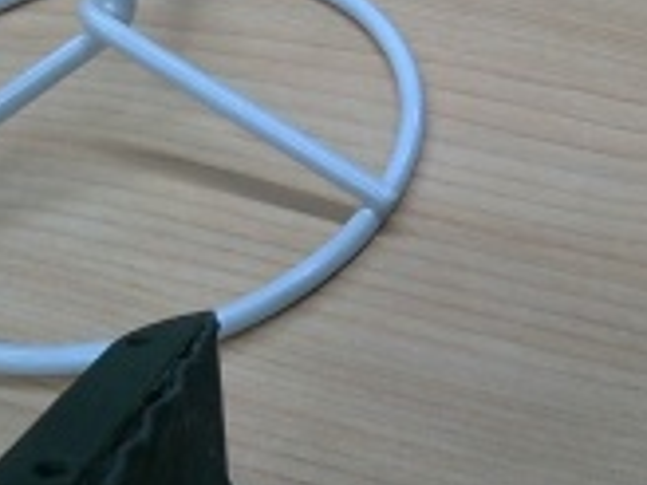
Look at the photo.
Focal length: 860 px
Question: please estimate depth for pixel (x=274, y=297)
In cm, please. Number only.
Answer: 16.3

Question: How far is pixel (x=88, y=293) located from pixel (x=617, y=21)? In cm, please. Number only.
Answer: 14.1

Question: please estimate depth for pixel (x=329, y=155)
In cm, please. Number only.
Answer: 17.4

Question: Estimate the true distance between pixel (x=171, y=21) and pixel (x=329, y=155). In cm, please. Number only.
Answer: 8.0

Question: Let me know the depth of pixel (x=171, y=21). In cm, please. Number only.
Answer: 23.2

